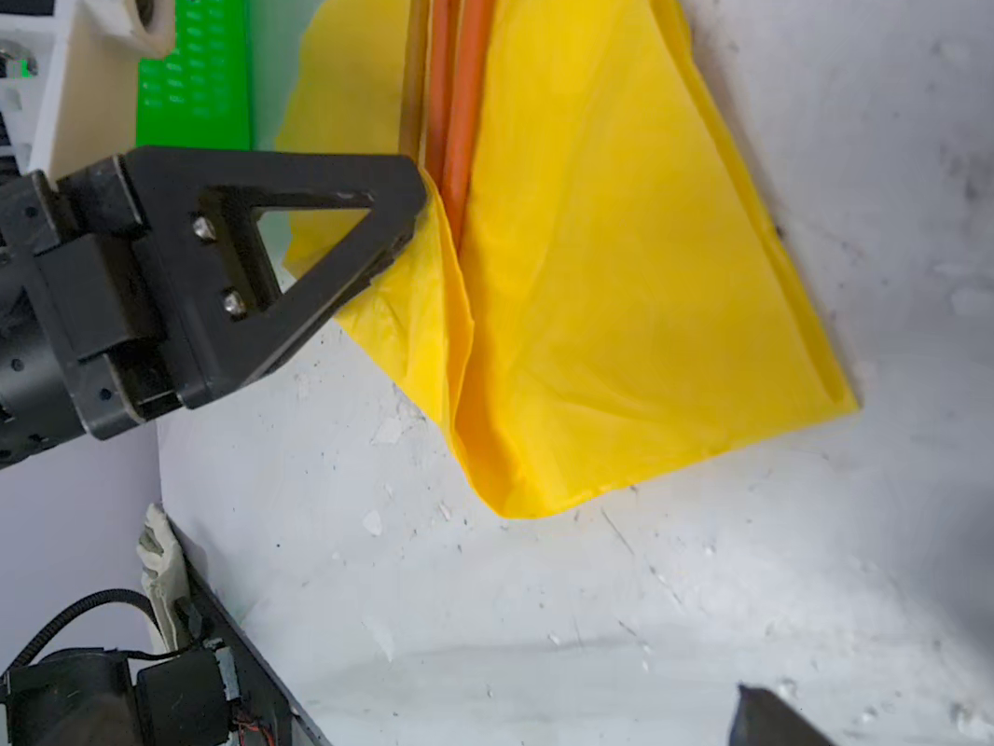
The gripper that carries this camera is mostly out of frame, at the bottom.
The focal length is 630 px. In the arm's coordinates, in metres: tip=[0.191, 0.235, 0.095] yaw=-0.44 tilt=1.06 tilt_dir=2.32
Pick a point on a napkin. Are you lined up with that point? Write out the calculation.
Napkin: at (603, 260)
Going straight down, the gripper lands at: (726, 589)
Error right in the picture: about -0.030 m
Error up in the picture: about 0.066 m
Picture right, in the arm's axes = (cos(yaw), sin(yaw)) = (cos(-0.44), sin(-0.44)) = (0.905, -0.426)
Picture up, in the arm's axes = (-sin(yaw), cos(yaw)) = (0.426, 0.905)
Move = error right * picture right + error up * picture up = -0.030 * (0.905, -0.426) + 0.066 * (0.426, 0.905) = (0.001, 0.073) m
Target = tip + move = (0.191, 0.235) + (0.001, 0.073) = (0.192, 0.308) m
Length of the move = sqrt(0.001^2 + 0.073^2) = 0.073 m
Lined up (within 0.02 m)? 0.073 >= 0.02, so no
